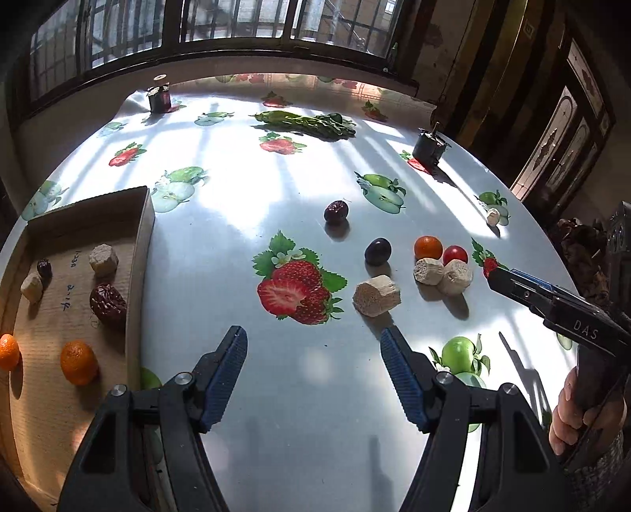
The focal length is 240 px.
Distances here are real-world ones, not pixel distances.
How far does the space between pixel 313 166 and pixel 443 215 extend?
7.82 inches

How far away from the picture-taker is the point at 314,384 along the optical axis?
5.90 inches

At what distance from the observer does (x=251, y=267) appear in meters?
0.198

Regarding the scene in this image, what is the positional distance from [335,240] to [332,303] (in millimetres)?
70

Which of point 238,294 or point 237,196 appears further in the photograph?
point 237,196

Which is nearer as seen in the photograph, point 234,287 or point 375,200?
point 234,287

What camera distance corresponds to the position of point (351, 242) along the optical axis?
237mm

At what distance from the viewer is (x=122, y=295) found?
0.152m

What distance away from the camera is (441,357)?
0.176m

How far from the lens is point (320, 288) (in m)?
0.198

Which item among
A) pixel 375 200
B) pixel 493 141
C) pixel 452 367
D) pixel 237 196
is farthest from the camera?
pixel 493 141

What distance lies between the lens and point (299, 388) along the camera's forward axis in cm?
14.6

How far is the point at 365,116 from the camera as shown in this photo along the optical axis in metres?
0.537

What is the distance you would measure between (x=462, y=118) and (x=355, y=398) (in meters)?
1.533

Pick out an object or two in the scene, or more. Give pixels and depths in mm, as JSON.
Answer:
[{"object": "chunk", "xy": [377, 295], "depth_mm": 173}, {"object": "leafy green vegetable", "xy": [306, 122], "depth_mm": 382}, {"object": "cardboard box", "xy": [139, 252], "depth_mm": 154}, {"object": "small dark jar", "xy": [159, 99], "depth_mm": 383}]

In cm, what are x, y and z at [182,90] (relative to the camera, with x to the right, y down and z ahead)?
(-34.9, -46.2, 44.5)

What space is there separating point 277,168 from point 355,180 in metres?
0.105

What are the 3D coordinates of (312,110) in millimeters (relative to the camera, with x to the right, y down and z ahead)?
(-4, -365, 490)
